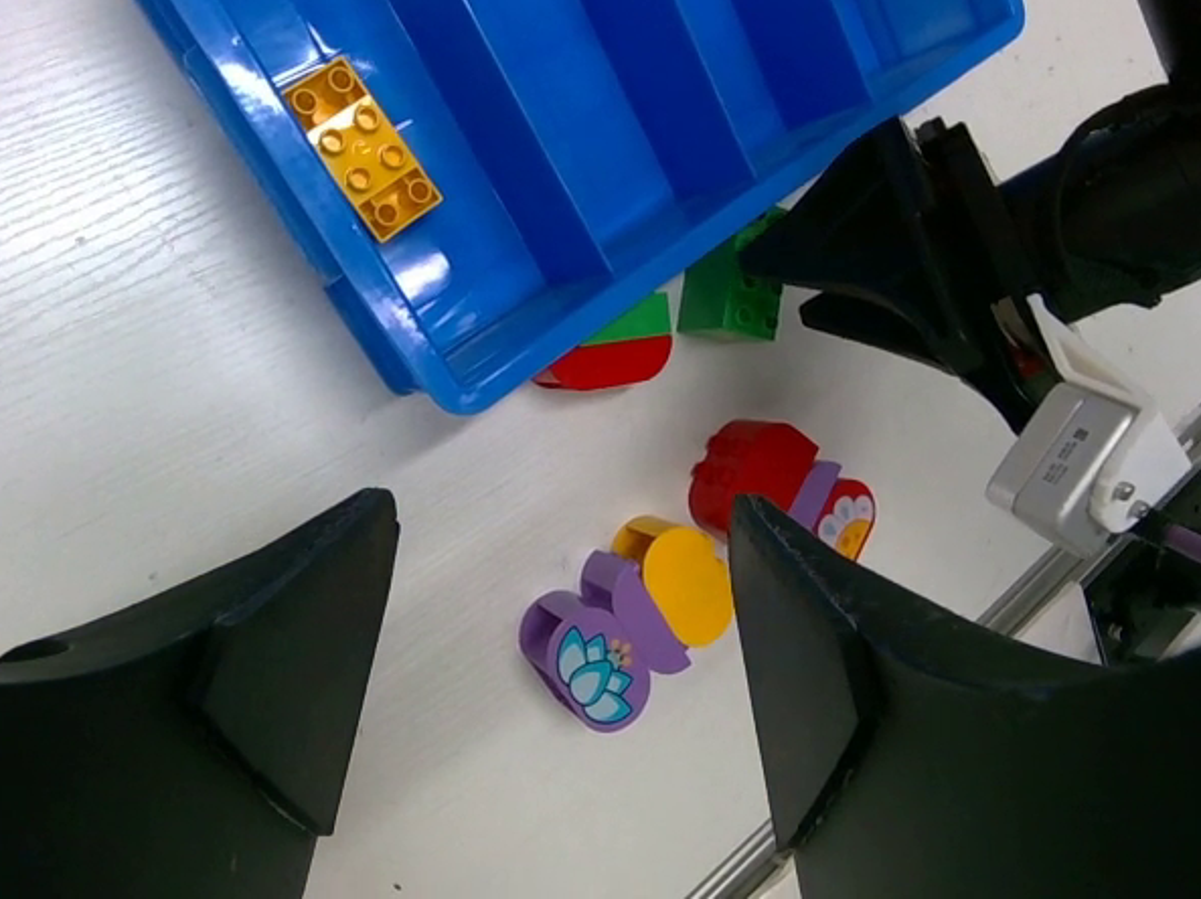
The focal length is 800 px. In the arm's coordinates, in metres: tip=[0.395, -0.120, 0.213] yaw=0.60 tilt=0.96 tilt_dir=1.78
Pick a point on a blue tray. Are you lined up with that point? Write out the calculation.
Blue tray: pixel (608, 94)
Going straight down, the gripper lands at: (343, 451)
Error right in the picture ~ 0.118 m
Error up in the picture ~ 0.164 m
Picture right, in the arm's axes = (cos(yaw), sin(yaw)) = (cos(0.60), sin(0.60)) = (0.825, 0.565)
Picture up, in the arm's axes = (-sin(yaw), cos(yaw)) = (-0.565, 0.825)
Move = error right * picture right + error up * picture up = 0.118 * (0.825, 0.565) + 0.164 * (-0.565, 0.825) = (0.005, 0.202) m
Goal = tip + move = (0.395, -0.120) + (0.005, 0.202) = (0.400, 0.082) m
Length of the move = sqrt(0.005**2 + 0.202**2) = 0.202 m
Lined up (within 0.02 m)? 0.202 >= 0.02, so no
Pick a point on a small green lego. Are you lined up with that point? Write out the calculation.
Small green lego: pixel (734, 306)
Going straight down, the gripper lands at: (343, 451)
Error right in the picture ~ 0.169 m
Error up in the picture ~ 0.065 m
Picture right, in the arm's axes = (cos(yaw), sin(yaw)) = (cos(0.60), sin(0.60)) = (0.825, 0.565)
Picture up, in the arm's axes = (-sin(yaw), cos(yaw)) = (-0.565, 0.825)
Move = error right * picture right + error up * picture up = 0.169 * (0.825, 0.565) + 0.065 * (-0.565, 0.825) = (0.103, 0.149) m
Goal = tip + move = (0.395, -0.120) + (0.103, 0.149) = (0.498, 0.029) m
Length of the move = sqrt(0.103**2 + 0.149**2) = 0.181 m
Lined up (within 0.02 m)? 0.181 >= 0.02, so no
